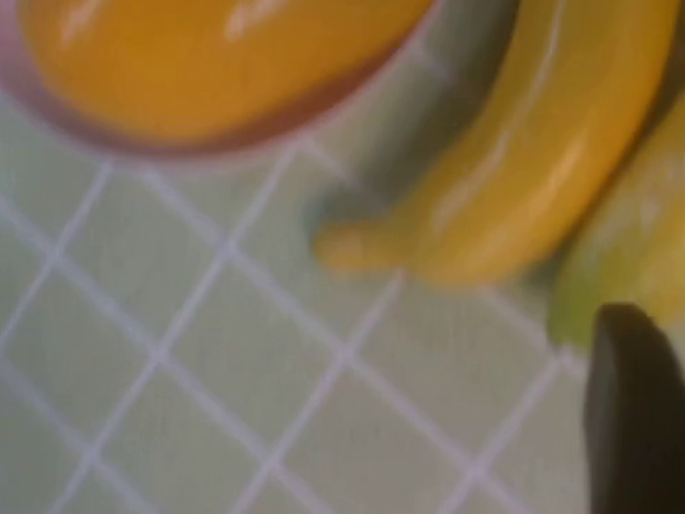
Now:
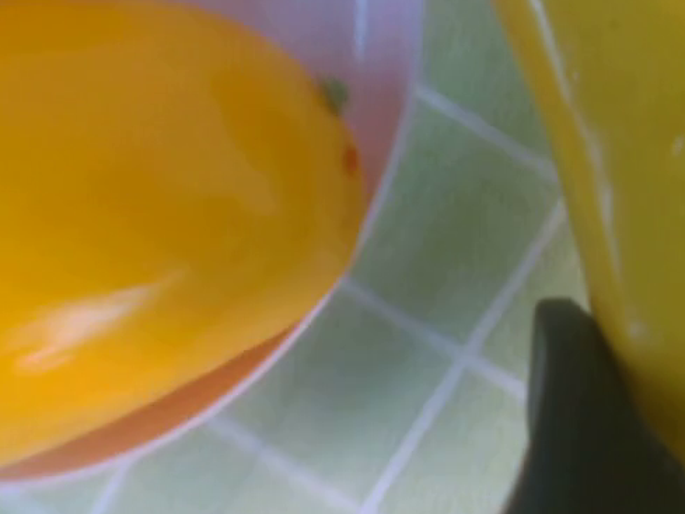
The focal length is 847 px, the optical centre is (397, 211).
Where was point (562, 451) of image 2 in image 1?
on the gripper
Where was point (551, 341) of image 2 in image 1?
on the gripper
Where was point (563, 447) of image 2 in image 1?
on the gripper
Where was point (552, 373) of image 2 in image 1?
on the gripper
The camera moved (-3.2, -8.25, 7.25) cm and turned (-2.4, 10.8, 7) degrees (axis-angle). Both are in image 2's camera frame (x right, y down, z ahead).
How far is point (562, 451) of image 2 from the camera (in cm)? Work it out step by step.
Match in image 1: it moves with the camera, so can't triangulate
Depth by eye ≈ 7.8 cm
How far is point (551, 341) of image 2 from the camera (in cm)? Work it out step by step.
Match in image 1: it moves with the camera, so can't triangulate
Depth by eye ≈ 10.4 cm
